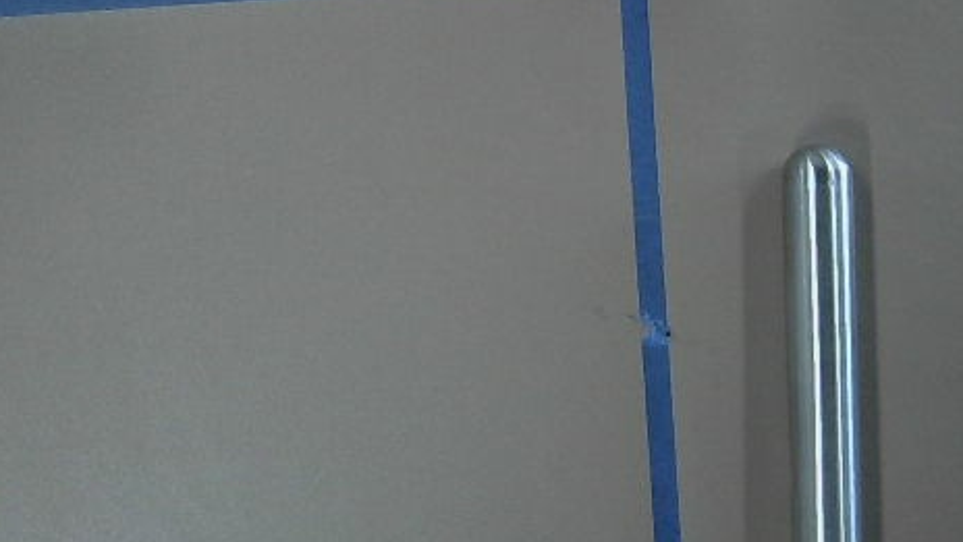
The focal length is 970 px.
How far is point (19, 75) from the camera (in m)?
0.350
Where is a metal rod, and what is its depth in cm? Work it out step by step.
Location: (818, 279)
Opposite edges: (791, 397), (857, 396)
Size in pixels = √((857 − 791)² + (397 − 396)²) = 66 px
True size ≈ 2.3 cm
Distance from the camera = focal length × true size ÷ size in pixels = 970 × 2.3 ÷ 66 = 33.8 cm
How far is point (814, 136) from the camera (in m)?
0.352
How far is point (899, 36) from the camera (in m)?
0.350
